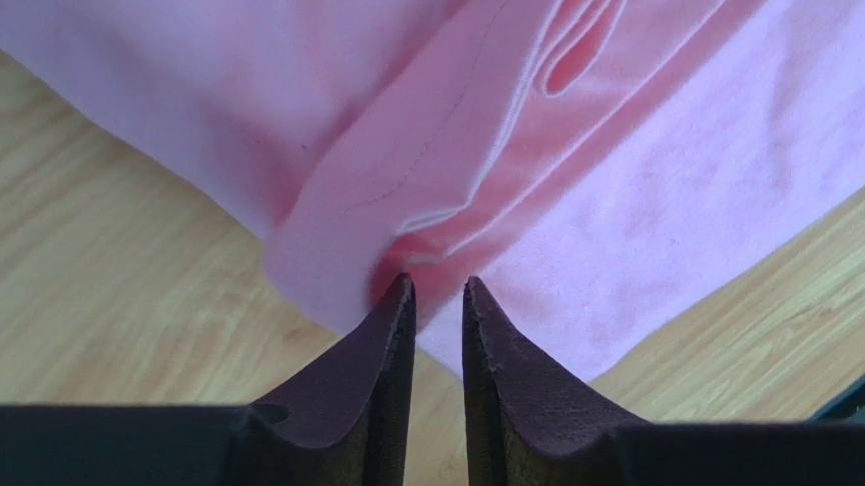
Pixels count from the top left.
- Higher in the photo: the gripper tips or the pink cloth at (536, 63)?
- the pink cloth at (536, 63)
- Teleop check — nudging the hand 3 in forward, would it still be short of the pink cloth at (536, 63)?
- nope
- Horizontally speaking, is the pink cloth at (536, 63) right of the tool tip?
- yep
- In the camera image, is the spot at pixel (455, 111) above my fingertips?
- yep
